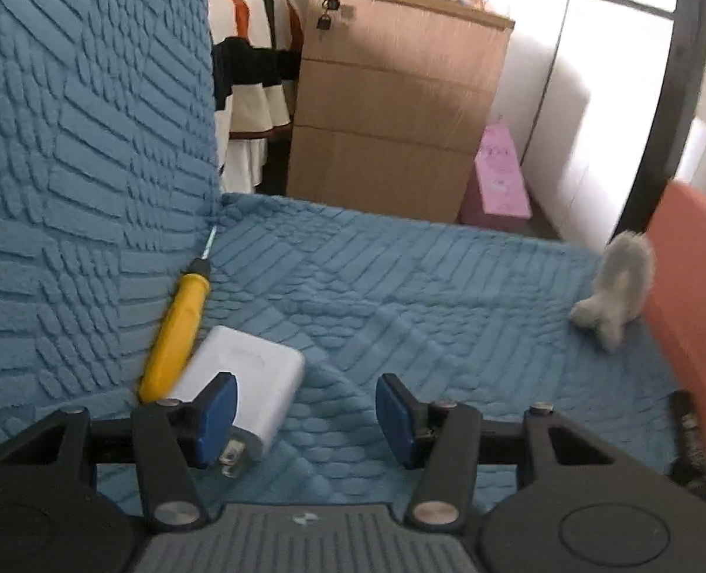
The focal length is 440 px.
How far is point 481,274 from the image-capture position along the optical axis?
1.081 ft

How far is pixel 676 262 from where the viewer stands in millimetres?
293

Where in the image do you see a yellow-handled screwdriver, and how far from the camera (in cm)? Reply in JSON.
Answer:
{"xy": [177, 335], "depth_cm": 21.4}

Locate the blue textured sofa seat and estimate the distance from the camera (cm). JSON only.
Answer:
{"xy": [396, 288], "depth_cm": 30.0}

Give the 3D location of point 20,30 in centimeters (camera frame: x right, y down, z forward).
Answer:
(-10.1, -8.1, 8.8)

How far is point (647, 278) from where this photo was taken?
24.5 cm

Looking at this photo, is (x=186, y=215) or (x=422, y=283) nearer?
(x=186, y=215)

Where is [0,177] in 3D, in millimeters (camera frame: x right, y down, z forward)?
(-103, -32, 94)

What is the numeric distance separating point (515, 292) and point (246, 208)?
0.220 metres

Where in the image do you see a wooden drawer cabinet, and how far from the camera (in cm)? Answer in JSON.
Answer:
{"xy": [390, 106], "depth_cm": 84.0}

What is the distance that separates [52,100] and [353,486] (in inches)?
7.89

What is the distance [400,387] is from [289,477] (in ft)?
0.290

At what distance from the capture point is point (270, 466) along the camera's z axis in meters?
0.185

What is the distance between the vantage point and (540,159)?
4.170 ft

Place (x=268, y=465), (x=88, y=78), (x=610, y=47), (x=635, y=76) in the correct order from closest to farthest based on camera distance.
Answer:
1. (x=88, y=78)
2. (x=268, y=465)
3. (x=635, y=76)
4. (x=610, y=47)

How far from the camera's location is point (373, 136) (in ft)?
2.894

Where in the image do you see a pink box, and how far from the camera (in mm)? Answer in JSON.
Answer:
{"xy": [498, 177], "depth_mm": 1146}

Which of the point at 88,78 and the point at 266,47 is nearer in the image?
the point at 88,78

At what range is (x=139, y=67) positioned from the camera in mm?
176

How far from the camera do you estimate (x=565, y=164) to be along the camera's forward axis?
44.17 inches

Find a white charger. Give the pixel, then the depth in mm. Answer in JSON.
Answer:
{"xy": [249, 382], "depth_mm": 190}

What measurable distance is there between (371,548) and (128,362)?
0.165 meters
